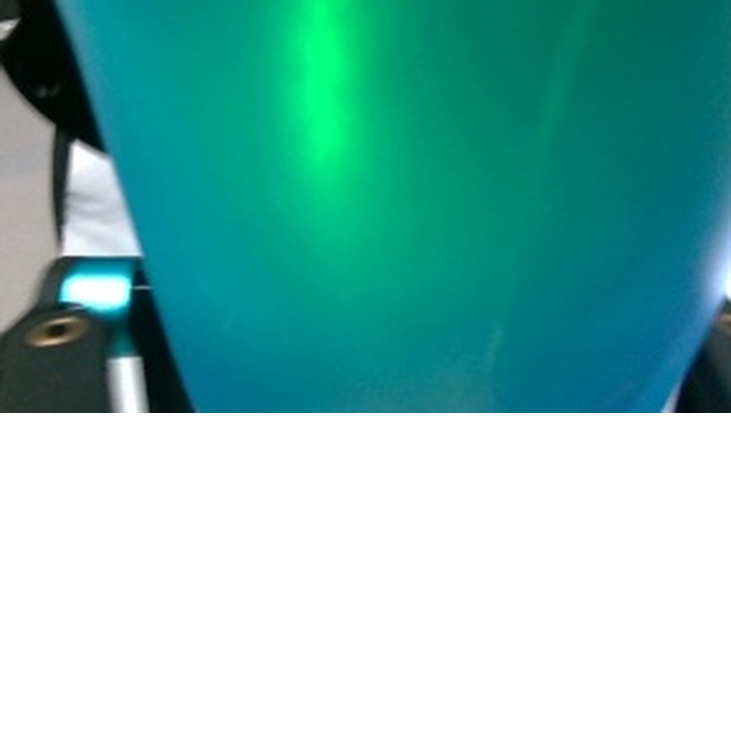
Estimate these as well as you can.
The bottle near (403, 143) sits 42 millimeters from the camera.
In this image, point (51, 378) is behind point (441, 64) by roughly 22 millimeters.
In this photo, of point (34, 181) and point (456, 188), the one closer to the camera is point (456, 188).
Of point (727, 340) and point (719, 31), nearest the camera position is point (719, 31).
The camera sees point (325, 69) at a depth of 39 millimeters.
